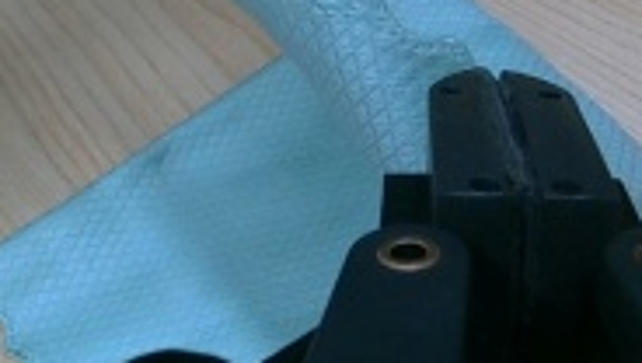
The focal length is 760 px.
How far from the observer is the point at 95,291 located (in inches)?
7.95

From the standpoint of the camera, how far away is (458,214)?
0.08 meters

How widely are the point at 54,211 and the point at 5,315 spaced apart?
0.092 ft

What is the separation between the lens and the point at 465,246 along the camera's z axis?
0.237ft

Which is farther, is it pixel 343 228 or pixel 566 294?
pixel 343 228

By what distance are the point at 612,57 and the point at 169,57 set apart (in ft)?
0.45

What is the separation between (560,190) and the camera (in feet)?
0.26

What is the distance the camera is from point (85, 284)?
20.3 centimetres

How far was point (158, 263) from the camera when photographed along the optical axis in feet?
0.66

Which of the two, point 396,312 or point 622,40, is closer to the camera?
point 396,312

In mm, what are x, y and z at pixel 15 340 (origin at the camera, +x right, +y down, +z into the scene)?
(-73, 38, 200)

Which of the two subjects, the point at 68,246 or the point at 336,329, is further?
the point at 68,246

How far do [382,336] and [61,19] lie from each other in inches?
9.40

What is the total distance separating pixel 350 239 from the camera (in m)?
0.19

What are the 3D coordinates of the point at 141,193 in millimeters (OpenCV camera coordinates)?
(-47, 3, 212)

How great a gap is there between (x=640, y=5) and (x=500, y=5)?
0.04 meters

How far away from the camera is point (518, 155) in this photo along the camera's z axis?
0.09 meters

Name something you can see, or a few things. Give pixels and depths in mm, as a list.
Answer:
- cloth (221, 200): 207 mm
